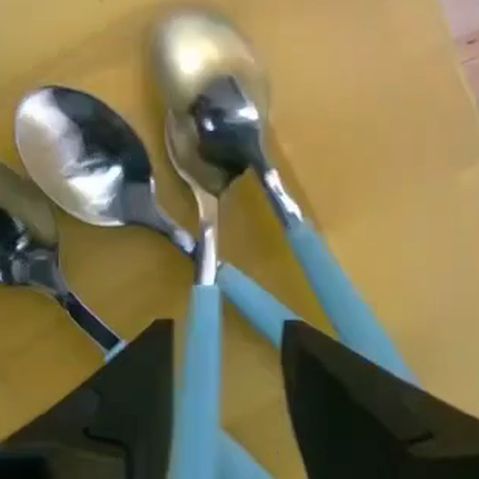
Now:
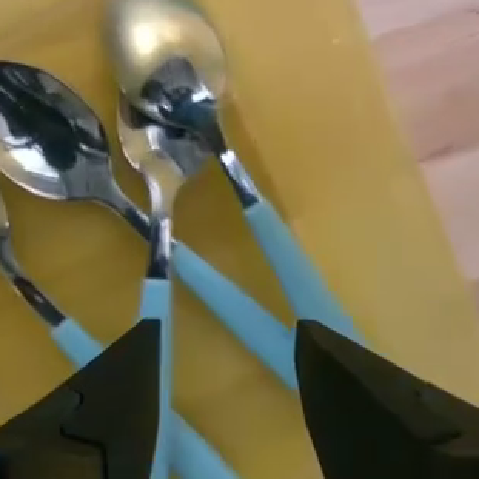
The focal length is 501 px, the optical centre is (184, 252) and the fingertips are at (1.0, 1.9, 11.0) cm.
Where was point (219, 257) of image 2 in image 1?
[265, 278]
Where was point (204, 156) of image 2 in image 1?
[247, 174]
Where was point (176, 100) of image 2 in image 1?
[219, 120]
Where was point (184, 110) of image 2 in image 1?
[227, 129]
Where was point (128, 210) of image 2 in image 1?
[174, 233]
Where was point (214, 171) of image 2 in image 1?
[257, 191]
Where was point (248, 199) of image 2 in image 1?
[289, 221]
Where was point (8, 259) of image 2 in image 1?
[57, 281]
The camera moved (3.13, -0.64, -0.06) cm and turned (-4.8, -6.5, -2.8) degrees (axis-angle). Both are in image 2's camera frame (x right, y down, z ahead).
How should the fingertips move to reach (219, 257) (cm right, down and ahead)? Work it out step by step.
Same point in image 1: (265, 278)
Lens distortion: small
Corrected for the turn = (265, 278) rotated by (4.8, 6.5, 2.8) degrees = (324, 242)
Shift in x = 324 - 219 = 105 px
Pixels from centre = 324 - 184 = 140 px
Depth = (focal length * move right - pixels from centre * move ahead) / shift = (501 * 3.13 - 140 * (-0.06)) / 105 = (1568.13 - (-8.4)) / 105 = 1576.53 / 105 = 15.0 cm
Right of the camera = (x - centre x) * depth / focal length = (219 - 184) * 15.0 / 501 = 1.0 cm
Down from the camera = (y - centre y) * depth / focal length = (257 - 252) * 15.0 / 501 = 0.1 cm
From the fingertips = (right, down, depth) - fingertips = (1.0, 0.1, 15.0) - (1.0, 1.9, 11.0) = (0.0, -1.8, 4.0) cm
Is that point where the fingertips would close? no
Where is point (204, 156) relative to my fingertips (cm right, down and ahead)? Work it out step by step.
Same point in image 1: (247, 174)
Lens distortion: small
Corrected for the turn = (247, 174) rotated by (4.8, 6.5, 2.8) degrees = (312, 133)
Shift in x = 312 - 204 = 108 px
Pixels from centre = 312 - 184 = 128 px
Depth = (focal length * move right - pixels from centre * move ahead) / shift = (501 * 3.13 - 128 * (-0.06)) / 108 = (1568.13 - (-7.68)) / 108 = 1575.81 / 108 = 14.6 cm
Right of the camera = (x - centre x) * depth / focal length = (204 - 184) * 14.6 / 501 = 0.6 cm
Down from the camera = (y - centre y) * depth / focal length = (156 - 252) * 14.6 / 501 = -2.8 cm
From the fingertips = (right, down, depth) - fingertips = (0.6, -2.8, 14.6) - (1.0, 1.9, 11.0) = (-0.4, -4.7, 3.6) cm
Is that point where the fingertips would close? no
